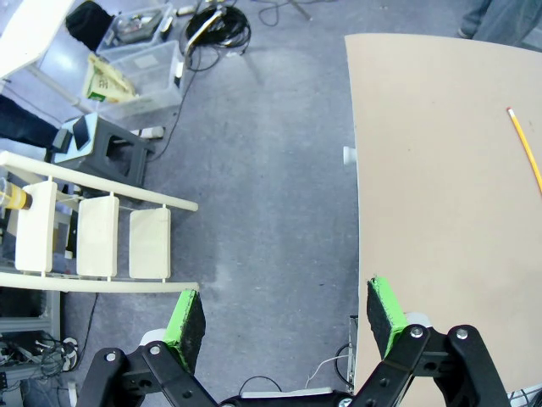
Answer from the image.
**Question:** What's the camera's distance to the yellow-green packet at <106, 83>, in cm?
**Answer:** 147.9

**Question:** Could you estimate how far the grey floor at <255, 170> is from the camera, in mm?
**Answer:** 1388

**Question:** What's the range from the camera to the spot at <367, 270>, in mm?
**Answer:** 388

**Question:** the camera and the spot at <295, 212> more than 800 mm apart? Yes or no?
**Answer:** Yes.

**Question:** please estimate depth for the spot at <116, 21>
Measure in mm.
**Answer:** 1767

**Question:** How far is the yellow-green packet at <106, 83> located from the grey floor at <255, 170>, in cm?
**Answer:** 102.3

